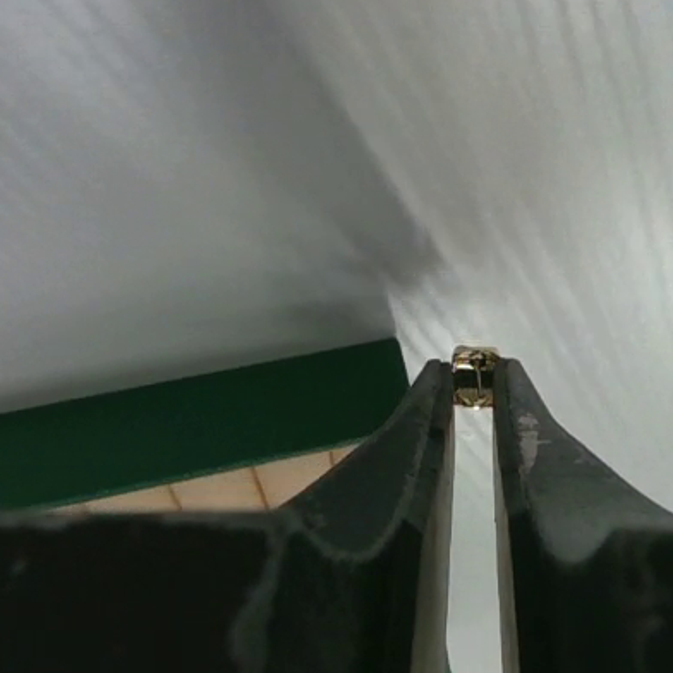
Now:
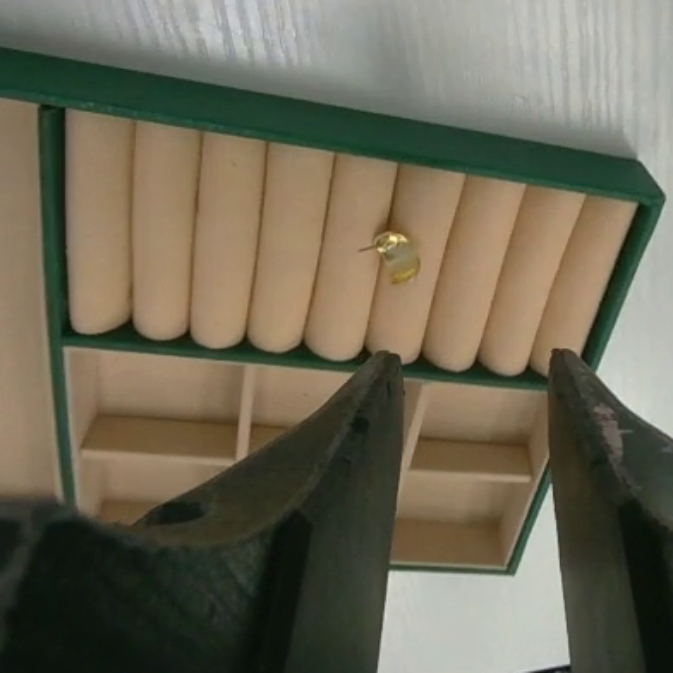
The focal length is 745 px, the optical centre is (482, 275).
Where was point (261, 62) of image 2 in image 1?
out of view
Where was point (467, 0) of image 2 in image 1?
[13, 275]
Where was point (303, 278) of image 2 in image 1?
hidden
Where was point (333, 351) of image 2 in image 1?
hidden
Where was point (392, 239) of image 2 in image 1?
hidden
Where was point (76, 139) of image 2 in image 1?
out of view
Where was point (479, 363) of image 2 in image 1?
hidden
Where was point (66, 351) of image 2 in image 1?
out of view
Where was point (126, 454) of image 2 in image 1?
out of view
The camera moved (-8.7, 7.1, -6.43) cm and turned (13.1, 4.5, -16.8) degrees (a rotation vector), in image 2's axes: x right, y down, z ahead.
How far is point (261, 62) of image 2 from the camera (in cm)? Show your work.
In image 1: out of view, so can't triangulate
Estimated depth ≈ 18.5 cm
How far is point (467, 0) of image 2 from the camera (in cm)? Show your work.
In image 1: (13, 275)
Lens distortion: small
Without the rotation = (13, 275) rotated by (-13.1, -4.5, 16.8) degrees = (-79, 296)
Disparity in x = -79 − 467 = -546 px
Pixels from centre = -79 − 482 = -561 px
Depth = (focal length × move right − pixels from centre × move ahead) / disparity = (745 × (-8.7) − (-561) × (-6.43)) / (-546) = (-6481.5 − 3607.23) / (-546) = -10088.73 / (-546) = 18.5 cm
